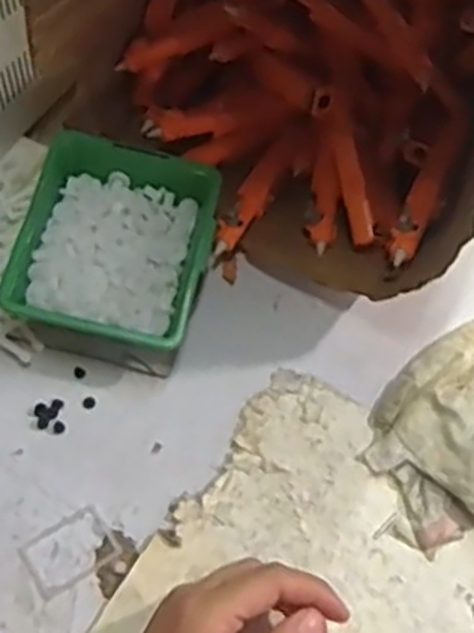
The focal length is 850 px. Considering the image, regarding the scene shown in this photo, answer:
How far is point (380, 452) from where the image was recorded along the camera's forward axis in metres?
0.513

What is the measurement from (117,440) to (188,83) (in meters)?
0.267

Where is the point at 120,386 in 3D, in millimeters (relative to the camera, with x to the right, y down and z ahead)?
(-69, 41, 518)

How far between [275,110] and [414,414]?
0.771 feet

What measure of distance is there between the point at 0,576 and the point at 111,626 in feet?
0.205

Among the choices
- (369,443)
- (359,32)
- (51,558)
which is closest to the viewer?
(51,558)

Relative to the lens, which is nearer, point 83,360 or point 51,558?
point 51,558

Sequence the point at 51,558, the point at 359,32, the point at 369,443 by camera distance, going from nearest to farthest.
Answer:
the point at 51,558
the point at 369,443
the point at 359,32

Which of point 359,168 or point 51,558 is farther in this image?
point 359,168

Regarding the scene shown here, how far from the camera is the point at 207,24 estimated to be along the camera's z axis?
577 mm

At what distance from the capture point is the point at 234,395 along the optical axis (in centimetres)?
52.2

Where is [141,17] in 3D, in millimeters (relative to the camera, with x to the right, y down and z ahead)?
(-68, -212, 585)

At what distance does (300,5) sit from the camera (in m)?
0.561

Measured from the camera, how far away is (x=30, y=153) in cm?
57.3

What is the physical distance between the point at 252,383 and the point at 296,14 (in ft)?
0.854

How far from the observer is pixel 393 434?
0.514m

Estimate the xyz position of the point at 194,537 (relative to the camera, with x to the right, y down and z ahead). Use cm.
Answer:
(-2.3, 11.7, 47.4)

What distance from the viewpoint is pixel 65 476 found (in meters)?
0.485

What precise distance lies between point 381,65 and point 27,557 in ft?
1.274

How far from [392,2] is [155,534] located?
38.0 centimetres

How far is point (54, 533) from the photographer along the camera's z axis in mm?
469

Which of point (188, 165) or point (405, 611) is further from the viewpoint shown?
point (188, 165)

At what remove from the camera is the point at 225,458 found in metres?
0.500
